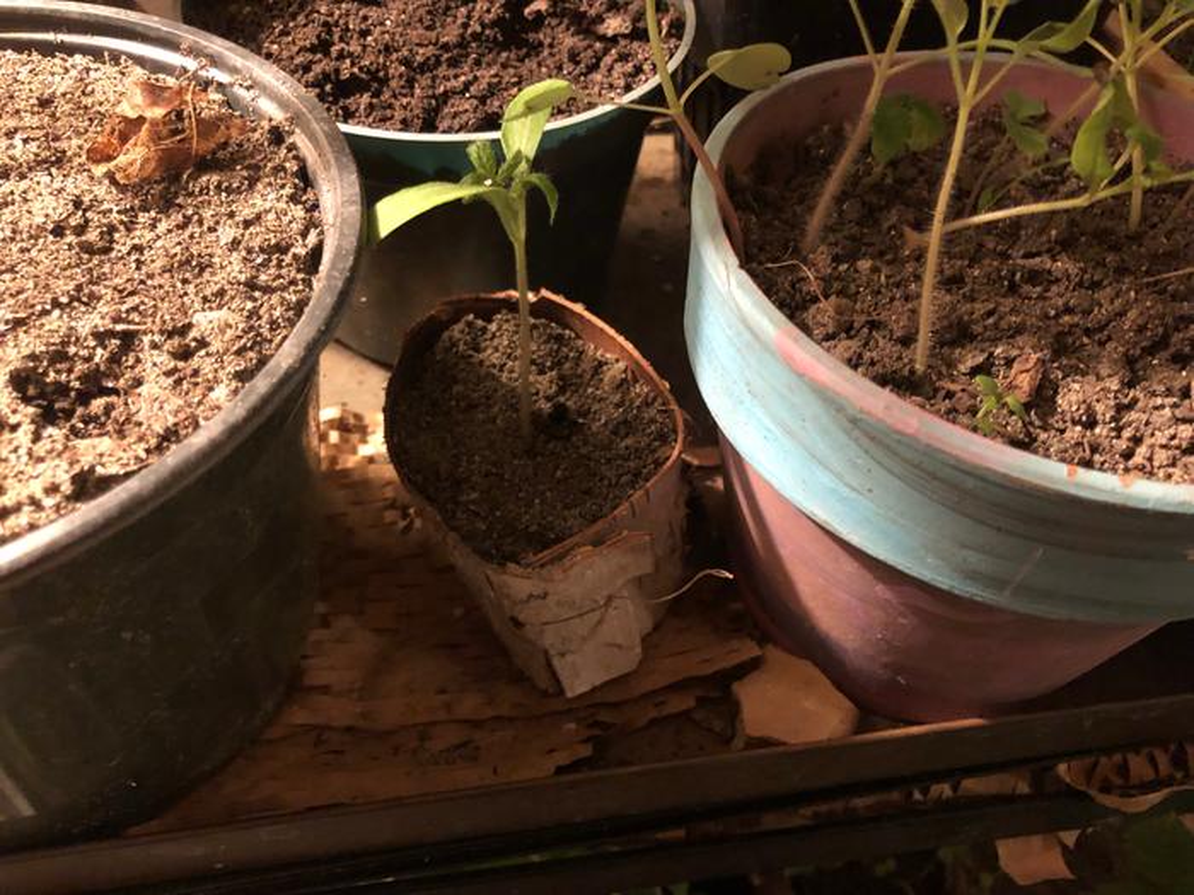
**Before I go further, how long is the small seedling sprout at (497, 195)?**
7.3 cm

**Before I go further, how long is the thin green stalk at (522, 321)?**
5.4 cm

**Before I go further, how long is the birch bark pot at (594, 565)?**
9.2 cm

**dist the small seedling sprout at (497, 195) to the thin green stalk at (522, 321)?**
4.5 cm

